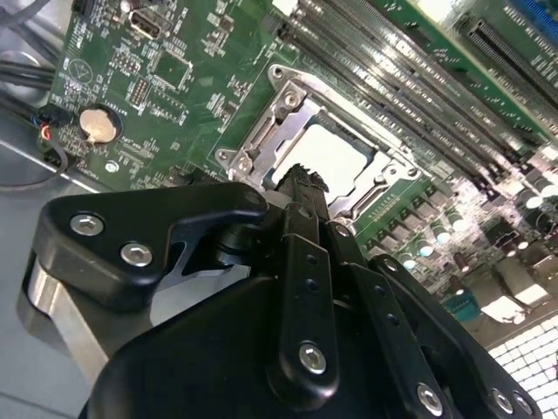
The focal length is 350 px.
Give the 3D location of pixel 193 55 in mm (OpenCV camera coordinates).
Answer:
(-42, -75, 170)

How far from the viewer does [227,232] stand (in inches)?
4.17

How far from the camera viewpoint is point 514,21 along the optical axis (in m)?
0.153

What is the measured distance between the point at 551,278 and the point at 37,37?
330 mm

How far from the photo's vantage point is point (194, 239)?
0.095m

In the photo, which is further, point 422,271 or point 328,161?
point 422,271

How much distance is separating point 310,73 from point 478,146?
98mm

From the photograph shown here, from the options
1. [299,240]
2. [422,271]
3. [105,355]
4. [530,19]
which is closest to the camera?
[105,355]

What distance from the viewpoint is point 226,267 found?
0.354 feet

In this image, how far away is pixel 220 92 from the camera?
0.180 m

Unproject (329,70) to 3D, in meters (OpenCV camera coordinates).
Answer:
(0.025, -0.067, 0.168)

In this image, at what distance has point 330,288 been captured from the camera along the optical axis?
0.085m

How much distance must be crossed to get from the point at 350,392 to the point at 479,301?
7.66 inches

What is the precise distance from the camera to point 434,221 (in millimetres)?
216

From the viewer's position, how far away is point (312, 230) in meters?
0.114

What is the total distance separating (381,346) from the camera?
74 mm

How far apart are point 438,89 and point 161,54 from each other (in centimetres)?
13.8

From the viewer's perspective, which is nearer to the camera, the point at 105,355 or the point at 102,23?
the point at 105,355

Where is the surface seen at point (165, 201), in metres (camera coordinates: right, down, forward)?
(-0.029, -0.002, 0.089)

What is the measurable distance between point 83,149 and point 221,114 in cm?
8.8

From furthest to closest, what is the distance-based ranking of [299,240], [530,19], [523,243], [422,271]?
1. [422,271]
2. [523,243]
3. [530,19]
4. [299,240]

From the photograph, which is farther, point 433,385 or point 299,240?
point 299,240

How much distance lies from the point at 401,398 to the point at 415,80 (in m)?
0.150
